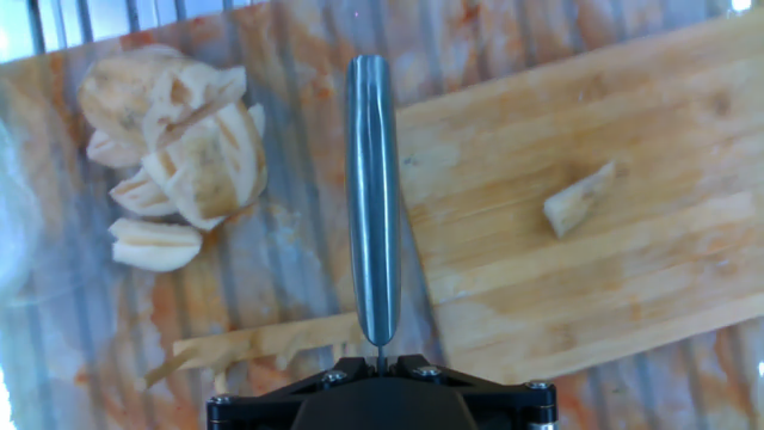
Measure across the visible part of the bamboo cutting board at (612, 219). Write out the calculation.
Real size ~ 23.8 cm
Edges: (571, 60), (647, 348)
Size in pixels = sqrt((647 - 571)**2 + (348 - 60)**2) = 298 px
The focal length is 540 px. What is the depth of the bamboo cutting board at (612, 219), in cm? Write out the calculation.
Depth = focal length * real size / size in pixels = 540 * 23.8 / 298 = 43.1 cm
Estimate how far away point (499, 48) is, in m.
0.455
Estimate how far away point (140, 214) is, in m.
0.426
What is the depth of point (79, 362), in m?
0.443
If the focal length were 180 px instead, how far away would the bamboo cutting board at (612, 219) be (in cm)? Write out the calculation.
Depth = focal length * real size / size in pixels = 180 * 23.8 / 298 = 14.4 cm
